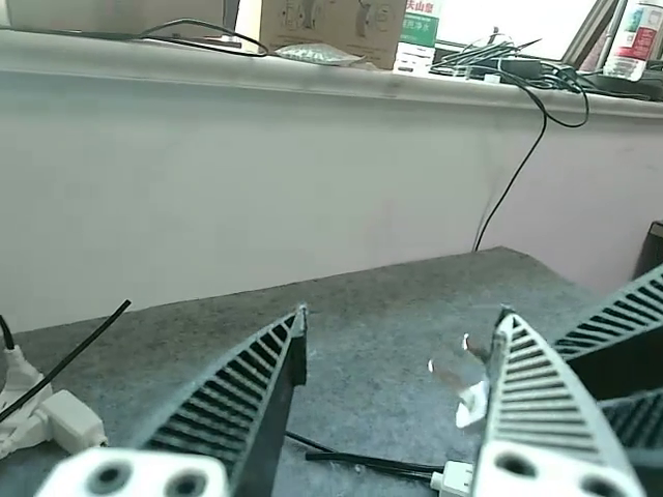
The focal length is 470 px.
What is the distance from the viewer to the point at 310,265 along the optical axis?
797 millimetres

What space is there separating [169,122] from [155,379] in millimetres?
311

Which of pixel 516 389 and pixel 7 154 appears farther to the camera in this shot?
pixel 7 154

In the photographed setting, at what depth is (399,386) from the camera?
550mm

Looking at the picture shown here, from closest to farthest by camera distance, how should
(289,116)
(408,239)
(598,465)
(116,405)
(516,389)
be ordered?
(598,465) < (516,389) < (116,405) < (289,116) < (408,239)

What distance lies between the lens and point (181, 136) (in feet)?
1.98

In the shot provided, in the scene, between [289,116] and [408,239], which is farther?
[408,239]

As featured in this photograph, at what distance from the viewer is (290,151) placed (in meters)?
0.69

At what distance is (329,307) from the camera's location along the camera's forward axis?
0.69 meters

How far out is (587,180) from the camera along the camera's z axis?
104.8 centimetres

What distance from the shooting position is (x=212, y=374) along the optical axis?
9.8 cm

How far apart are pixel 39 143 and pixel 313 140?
0.35m

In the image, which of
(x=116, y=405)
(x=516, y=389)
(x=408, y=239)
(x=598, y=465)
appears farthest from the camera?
(x=408, y=239)

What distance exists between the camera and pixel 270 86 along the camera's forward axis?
1.988ft

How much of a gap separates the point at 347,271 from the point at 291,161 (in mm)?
243

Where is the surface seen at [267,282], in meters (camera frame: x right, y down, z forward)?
(-0.104, 0.055, 0.765)

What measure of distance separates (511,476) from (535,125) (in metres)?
0.96

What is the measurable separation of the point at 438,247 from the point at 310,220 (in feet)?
1.03

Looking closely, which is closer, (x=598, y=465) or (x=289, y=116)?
(x=598, y=465)

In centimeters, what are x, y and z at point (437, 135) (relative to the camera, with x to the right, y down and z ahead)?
(18.5, -19.7, 81.4)

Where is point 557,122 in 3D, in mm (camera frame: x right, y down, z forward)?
(445, -247, 923)

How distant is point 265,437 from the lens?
0.295ft

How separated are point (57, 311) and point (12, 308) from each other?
50mm
